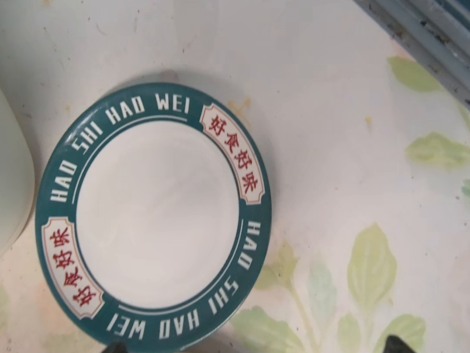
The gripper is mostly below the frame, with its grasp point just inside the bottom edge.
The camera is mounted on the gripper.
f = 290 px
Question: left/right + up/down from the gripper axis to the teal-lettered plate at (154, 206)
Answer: 2.9 inches to the left; 1.3 inches down

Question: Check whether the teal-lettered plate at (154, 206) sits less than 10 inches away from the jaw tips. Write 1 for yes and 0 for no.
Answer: 1

